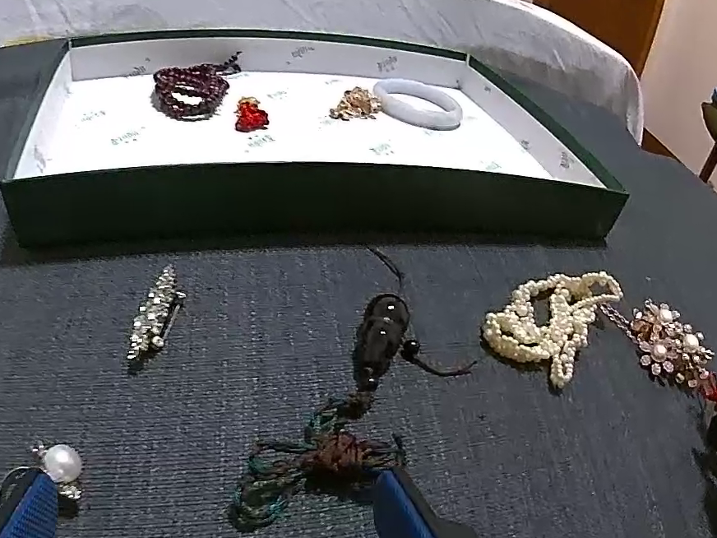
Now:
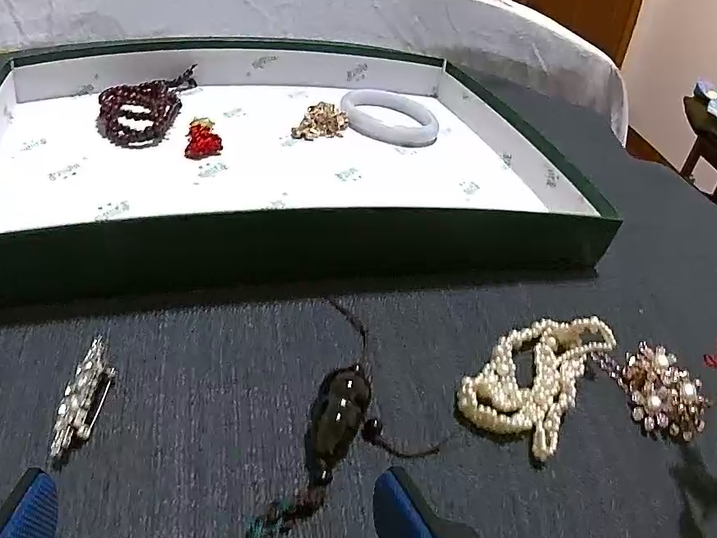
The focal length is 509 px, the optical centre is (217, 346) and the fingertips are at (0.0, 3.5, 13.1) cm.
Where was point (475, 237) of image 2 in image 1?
[497, 203]
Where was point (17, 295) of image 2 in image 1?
[91, 233]
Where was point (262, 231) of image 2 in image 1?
[312, 185]
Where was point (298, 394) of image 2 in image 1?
[345, 319]
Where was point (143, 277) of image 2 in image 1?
[207, 220]
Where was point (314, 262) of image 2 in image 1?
[355, 217]
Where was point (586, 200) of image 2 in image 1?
[596, 177]
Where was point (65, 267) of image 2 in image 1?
[139, 207]
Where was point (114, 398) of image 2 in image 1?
[183, 318]
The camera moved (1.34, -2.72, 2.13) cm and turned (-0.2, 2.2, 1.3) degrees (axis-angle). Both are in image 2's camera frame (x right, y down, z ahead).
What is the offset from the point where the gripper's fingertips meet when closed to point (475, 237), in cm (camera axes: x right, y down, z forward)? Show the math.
Match in image 1: (497, 203)
Lens distortion: too large to triangulate
Depth by eye ≈ 19.1 cm
Right of the camera ≈ 10.9 cm
Down from the camera ≈ -4.6 cm
Offset = (right, down, depth) - fingertips = (10.9, -4.6, 19.1) - (0.0, 3.5, 13.1) = (10.9, -8.1, 6.0) cm
Between the fingers? no
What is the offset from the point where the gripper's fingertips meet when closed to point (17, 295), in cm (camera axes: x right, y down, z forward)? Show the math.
Match in image 1: (91, 233)
Lens distortion: small
Without the rotation = (91, 233) rotated by (0.2, -2.2, -1.3) degrees = (67, 233)
Parallax in y = 233 - 295 = -62 px
Pixels from centre = 233 - 346 = -113 px
Depth = (focal length * move down - pixels from centre * move ahead) / parallax = (509 * (-2.72) - (-113) * 2.13) / (-62) = (-1384.48 - (-240.69)) / (-62) = -1143.79 / (-62) = 18.4 cm
Right of the camera ≈ -7.7 cm
Down from the camera ≈ -1.9 cm
Offset = (right, down, depth) - fingertips = (-7.7, -1.9, 18.4) - (0.0, 3.5, 13.1) = (-7.7, -5.4, 5.3) cm
Between the fingers? no
